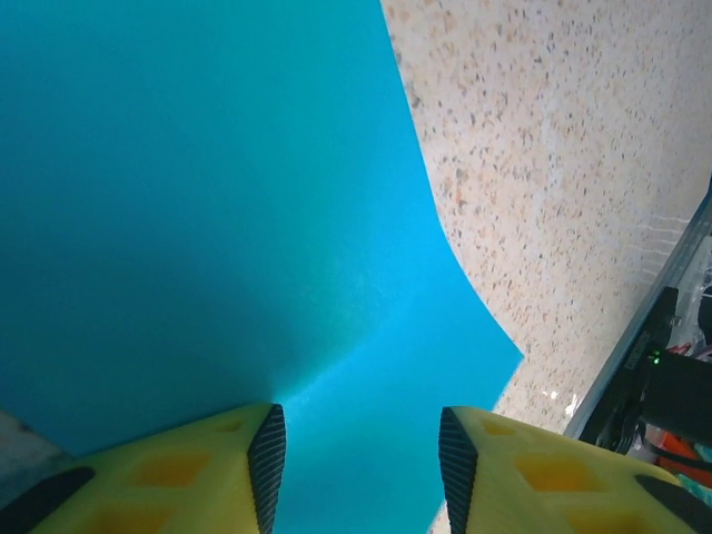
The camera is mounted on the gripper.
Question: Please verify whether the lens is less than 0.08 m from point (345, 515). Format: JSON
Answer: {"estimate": false}

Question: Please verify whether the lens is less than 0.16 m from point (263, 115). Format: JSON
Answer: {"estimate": true}

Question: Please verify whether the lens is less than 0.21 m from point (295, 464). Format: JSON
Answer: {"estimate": true}

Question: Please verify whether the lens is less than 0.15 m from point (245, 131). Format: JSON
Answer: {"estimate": true}

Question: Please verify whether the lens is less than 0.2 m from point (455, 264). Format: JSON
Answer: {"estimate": true}

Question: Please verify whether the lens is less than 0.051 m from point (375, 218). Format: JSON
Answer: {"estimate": false}

